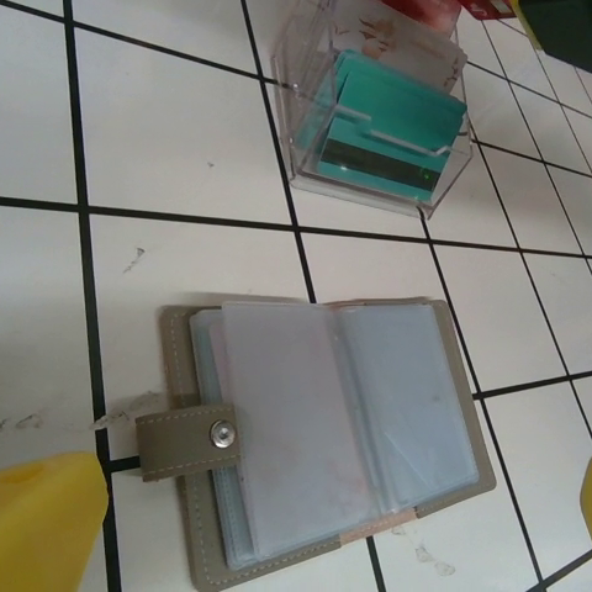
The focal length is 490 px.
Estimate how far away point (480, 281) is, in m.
0.33
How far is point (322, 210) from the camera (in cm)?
26.7
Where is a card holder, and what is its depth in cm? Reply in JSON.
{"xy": [345, 401], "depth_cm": 21.4}
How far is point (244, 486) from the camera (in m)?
0.17
